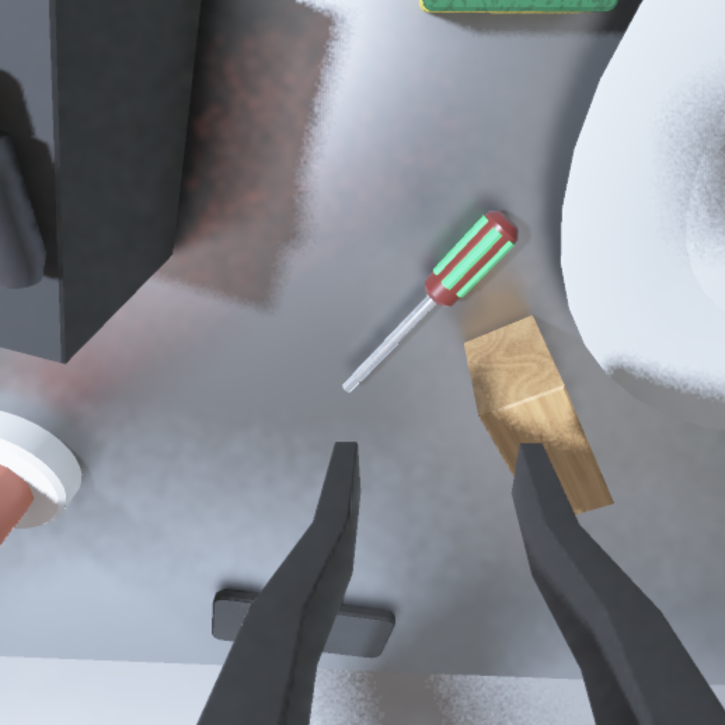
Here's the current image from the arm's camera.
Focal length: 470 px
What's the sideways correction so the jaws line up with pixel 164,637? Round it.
The side offset from the fingertips to pixel 164,637 works out to 22 cm to the left.
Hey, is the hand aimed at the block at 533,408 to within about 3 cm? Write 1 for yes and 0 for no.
0
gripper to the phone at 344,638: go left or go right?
To bring the tool in line with the phone at 344,638, nudge it left.
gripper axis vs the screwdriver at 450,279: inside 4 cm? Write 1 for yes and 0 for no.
1
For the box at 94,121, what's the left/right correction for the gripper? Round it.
The off-center distance of the box at 94,121 from the gripper centerline is 9 cm to the left.
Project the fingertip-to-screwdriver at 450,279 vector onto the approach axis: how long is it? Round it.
Along the tool axis, the screwdriver at 450,279 sits beyond the tool tip by 9 cm.
